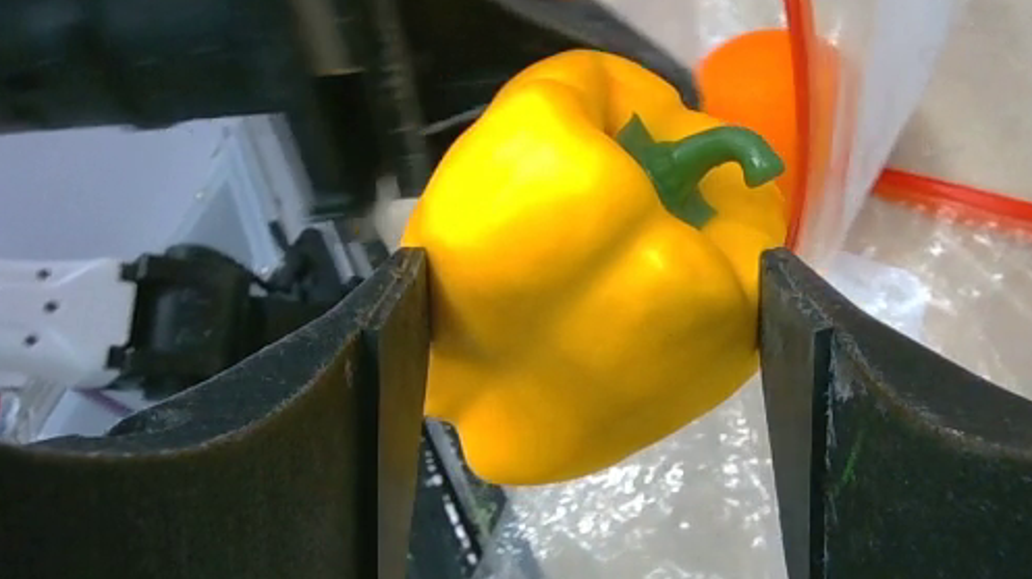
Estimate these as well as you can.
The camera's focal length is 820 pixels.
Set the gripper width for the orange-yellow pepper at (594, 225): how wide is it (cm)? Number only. 6.4
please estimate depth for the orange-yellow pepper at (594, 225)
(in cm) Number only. 12.5
